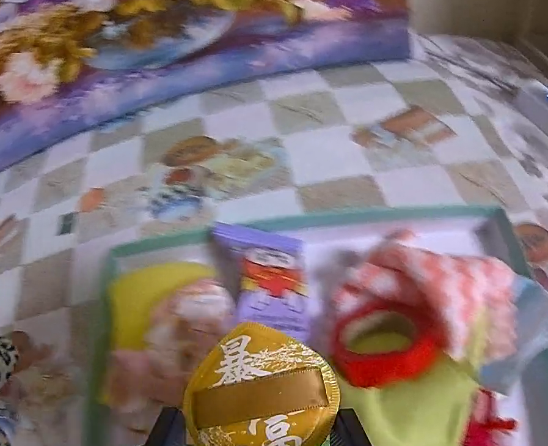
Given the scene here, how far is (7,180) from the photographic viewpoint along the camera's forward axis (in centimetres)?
39.5

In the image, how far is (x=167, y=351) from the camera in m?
0.174

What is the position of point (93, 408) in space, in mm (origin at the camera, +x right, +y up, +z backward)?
(-120, -116, -203)

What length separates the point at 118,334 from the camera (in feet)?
0.701

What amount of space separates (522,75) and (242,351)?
1.692 feet

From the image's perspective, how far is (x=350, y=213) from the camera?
0.821ft

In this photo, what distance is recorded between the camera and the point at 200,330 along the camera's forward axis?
0.604 feet

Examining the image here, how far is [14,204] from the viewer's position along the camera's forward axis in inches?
14.23

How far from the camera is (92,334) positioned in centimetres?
25.2

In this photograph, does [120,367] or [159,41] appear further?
[159,41]

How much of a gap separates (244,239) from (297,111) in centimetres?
18.2

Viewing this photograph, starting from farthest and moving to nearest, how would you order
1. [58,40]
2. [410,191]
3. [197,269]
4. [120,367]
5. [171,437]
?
[58,40] > [410,191] > [197,269] > [120,367] > [171,437]

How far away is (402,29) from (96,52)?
342mm

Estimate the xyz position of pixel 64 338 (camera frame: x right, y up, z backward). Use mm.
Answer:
(-166, -83, -253)

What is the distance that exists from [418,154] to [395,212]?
0.321 ft

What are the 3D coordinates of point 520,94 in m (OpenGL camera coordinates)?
(0.274, 0.165, -0.345)

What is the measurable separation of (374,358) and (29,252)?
0.325 m

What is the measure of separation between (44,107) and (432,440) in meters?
0.490

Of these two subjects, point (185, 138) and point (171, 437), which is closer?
point (171, 437)

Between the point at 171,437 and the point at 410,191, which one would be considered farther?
the point at 410,191

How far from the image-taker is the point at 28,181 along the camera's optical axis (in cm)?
38.1

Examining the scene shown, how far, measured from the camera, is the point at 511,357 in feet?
0.558

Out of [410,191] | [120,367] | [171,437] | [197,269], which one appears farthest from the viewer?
[410,191]
